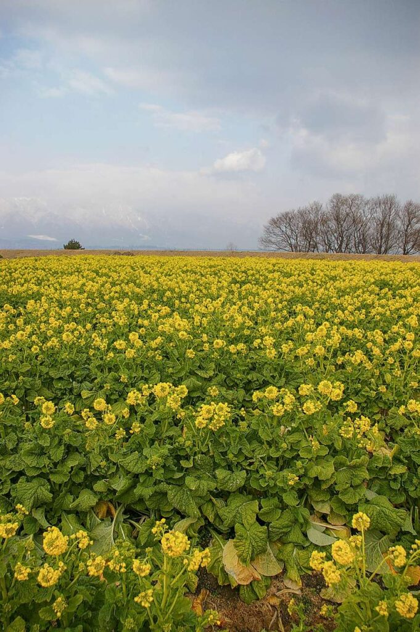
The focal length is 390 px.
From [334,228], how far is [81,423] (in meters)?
72.0

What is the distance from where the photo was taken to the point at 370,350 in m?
5.95

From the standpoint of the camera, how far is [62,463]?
11.2 ft

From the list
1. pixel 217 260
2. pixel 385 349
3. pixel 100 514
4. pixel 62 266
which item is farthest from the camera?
pixel 217 260

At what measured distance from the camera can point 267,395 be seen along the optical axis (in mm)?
3678

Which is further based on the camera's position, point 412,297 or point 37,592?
point 412,297

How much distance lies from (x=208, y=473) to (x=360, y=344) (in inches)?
146

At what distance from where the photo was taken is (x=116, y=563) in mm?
2199

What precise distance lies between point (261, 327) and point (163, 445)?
3.43 meters

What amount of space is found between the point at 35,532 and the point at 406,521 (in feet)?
9.73

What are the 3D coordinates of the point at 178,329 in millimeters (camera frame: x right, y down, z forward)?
(-499, 211, 6176)

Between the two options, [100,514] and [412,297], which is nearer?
[100,514]

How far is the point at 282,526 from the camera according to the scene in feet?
10.1

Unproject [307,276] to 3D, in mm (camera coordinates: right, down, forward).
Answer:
(3219, -1314, 12852)

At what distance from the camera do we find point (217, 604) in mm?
2779

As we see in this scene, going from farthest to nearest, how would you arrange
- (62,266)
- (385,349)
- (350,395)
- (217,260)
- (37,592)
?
(217,260) > (62,266) > (385,349) > (350,395) > (37,592)

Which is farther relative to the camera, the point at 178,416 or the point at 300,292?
the point at 300,292

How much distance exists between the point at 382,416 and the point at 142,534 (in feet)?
9.74

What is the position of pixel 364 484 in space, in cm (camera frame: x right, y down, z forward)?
(137, 150, 347)

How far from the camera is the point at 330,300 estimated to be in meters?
9.08

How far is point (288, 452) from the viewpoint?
3.43m

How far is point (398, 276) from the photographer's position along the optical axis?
489 inches

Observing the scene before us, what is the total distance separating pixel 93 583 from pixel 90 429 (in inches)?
60.9
